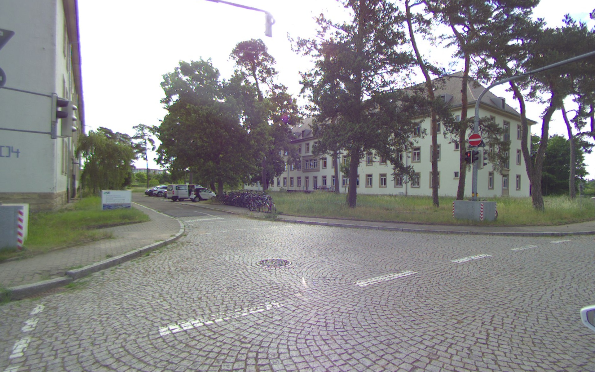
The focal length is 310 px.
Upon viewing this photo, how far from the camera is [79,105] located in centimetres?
4195

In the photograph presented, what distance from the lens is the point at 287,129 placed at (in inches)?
2600

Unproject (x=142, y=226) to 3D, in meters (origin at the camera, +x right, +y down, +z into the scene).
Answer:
(-6.05, 1.42, 11.74)

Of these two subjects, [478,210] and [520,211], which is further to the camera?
[520,211]

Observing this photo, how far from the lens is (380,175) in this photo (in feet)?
165

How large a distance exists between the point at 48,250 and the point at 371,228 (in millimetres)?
10030

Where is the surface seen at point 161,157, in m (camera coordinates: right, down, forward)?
(-24.02, -5.15, 53.04)

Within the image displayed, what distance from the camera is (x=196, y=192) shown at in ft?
110

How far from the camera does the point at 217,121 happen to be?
26.2 metres

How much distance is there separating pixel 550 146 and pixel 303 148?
63062 mm

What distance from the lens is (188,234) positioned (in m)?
10.4

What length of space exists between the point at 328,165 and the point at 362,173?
367 inches

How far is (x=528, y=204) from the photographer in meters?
18.7

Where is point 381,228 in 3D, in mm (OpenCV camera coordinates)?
(3311, 1539, 12283)

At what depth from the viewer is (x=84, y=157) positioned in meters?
32.5

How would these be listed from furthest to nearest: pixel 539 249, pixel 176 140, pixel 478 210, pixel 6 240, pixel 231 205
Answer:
pixel 176 140, pixel 231 205, pixel 478 210, pixel 539 249, pixel 6 240

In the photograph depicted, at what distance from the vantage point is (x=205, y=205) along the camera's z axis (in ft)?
80.3

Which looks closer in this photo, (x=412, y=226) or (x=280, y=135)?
(x=412, y=226)

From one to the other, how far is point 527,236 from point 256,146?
857 inches

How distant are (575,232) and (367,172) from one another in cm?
3932

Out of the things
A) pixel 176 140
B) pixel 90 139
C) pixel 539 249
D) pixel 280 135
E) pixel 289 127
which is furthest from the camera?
pixel 289 127

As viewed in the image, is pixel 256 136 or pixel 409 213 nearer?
pixel 409 213

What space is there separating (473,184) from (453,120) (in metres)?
23.3
